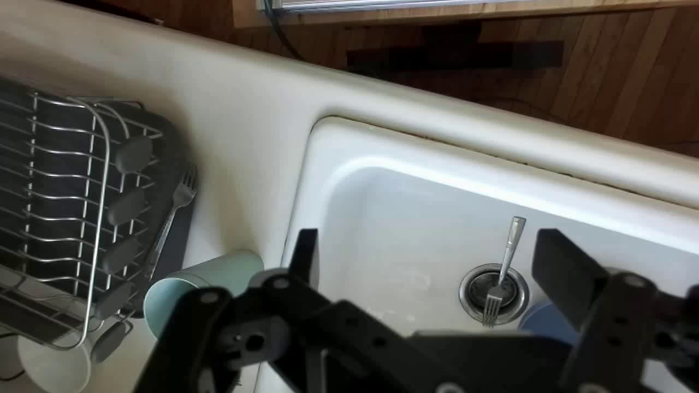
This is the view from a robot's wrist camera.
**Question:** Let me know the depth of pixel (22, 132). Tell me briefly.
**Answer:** From the viewpoint of this photo, pixel (22, 132) is 47.1 cm away.

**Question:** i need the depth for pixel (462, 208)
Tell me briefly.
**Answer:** Along the camera's viewing axis, pixel (462, 208) is 53.5 cm out.

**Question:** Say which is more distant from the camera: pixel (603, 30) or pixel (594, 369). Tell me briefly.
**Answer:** Of pixel (603, 30) and pixel (594, 369), the camera is farther from pixel (603, 30).

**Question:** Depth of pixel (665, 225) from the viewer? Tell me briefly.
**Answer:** The z-distance from the camera to pixel (665, 225) is 40.0 cm.

